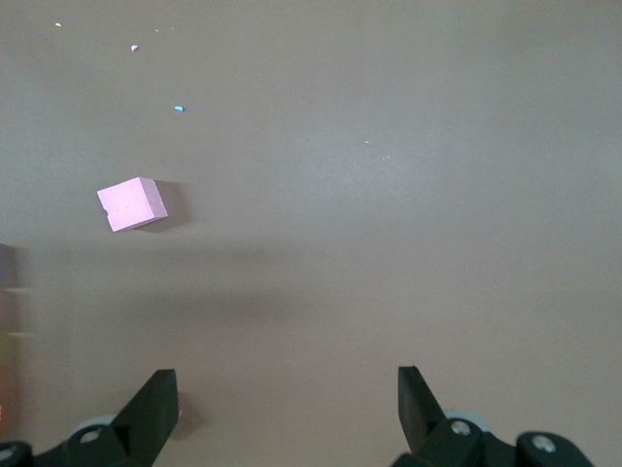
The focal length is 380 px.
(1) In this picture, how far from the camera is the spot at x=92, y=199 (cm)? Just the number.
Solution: 57.2
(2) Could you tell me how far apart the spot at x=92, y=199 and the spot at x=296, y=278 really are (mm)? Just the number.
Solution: 336
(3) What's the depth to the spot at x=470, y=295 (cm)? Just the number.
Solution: 60.6
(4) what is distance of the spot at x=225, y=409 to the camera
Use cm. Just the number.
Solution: 61.0
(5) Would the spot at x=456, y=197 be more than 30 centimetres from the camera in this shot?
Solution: yes
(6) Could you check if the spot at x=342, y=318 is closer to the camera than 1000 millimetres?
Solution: yes
